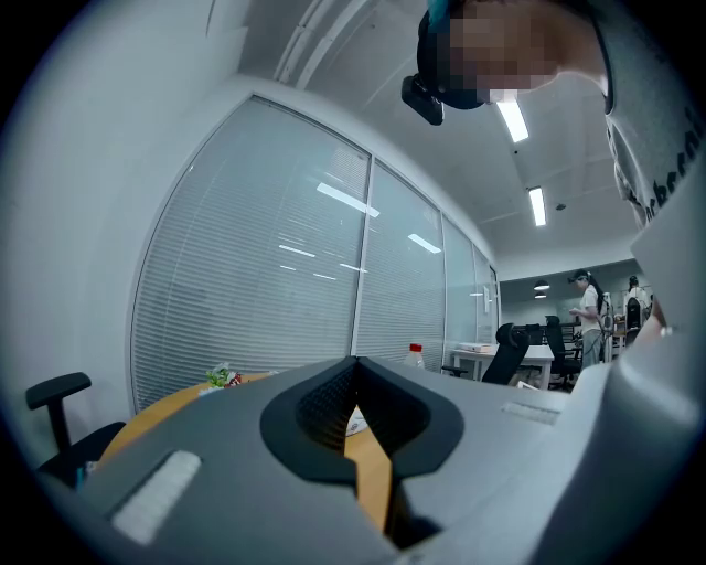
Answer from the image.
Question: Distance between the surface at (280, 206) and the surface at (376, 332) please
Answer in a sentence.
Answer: The Euclidean distance from the surface at (280, 206) to the surface at (376, 332) measures 90.0 centimetres.

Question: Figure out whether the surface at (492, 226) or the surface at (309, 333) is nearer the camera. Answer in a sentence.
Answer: Of the surface at (309, 333) and the surface at (492, 226), the lower depth value goes to the surface at (309, 333).

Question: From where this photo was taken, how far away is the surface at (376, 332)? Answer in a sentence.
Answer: The distance from the camera to the surface at (376, 332) is 100.6 centimetres.

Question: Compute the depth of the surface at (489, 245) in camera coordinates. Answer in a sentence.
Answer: The surface at (489, 245) appears at a camera distance of 309.3 centimetres.

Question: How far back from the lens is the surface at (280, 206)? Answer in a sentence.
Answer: Looking through the camera, the surface at (280, 206) is about 76.3 centimetres away.

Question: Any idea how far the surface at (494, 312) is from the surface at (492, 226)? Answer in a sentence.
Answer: The segment joining the surface at (494, 312) and the surface at (492, 226) has a length of 199.1 centimetres.

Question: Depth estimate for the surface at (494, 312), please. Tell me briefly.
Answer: The surface at (494, 312) is at a depth of 289.1 centimetres.

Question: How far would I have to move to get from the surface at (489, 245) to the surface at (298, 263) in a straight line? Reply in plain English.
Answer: Straight-line distance, the surface at (489, 245) to the surface at (298, 263): 408.7 centimetres.

